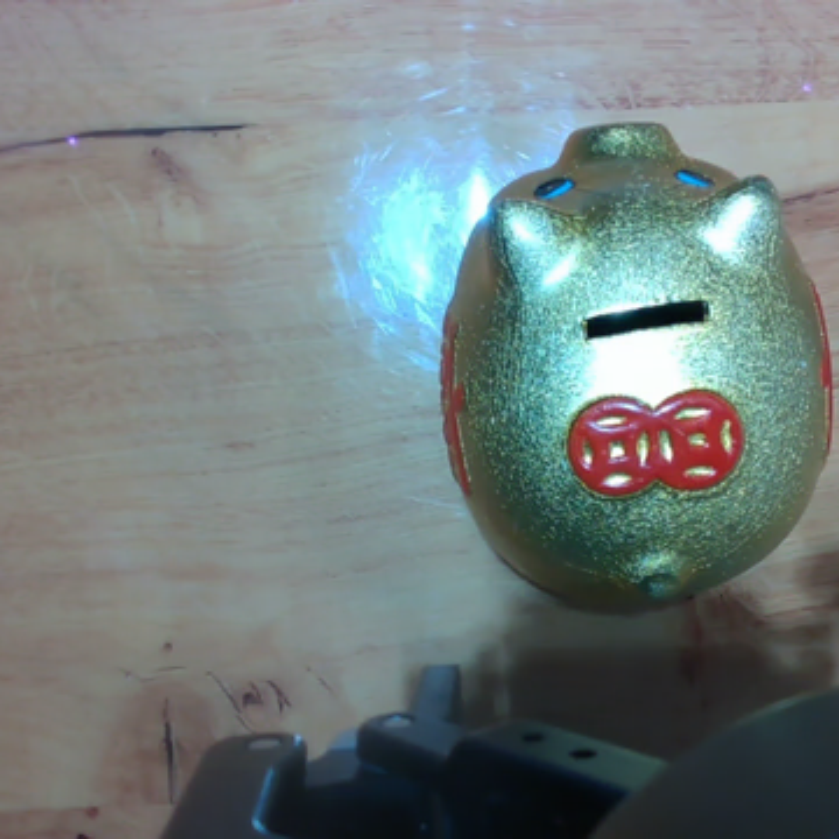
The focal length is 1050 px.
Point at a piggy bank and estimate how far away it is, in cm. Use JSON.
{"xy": [637, 364], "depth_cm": 30.5}
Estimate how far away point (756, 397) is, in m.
0.31
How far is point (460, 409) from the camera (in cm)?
33.6
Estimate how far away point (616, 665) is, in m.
0.43
